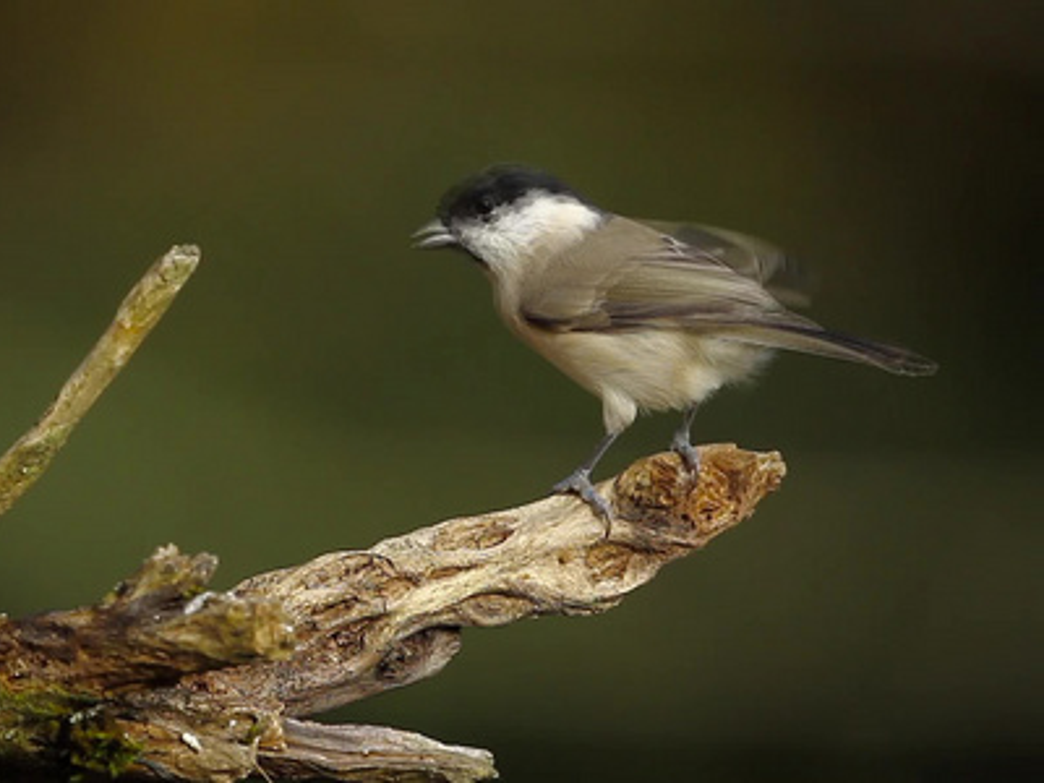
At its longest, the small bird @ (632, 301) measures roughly 0.108 metres.
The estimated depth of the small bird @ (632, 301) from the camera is 0.518 metres.
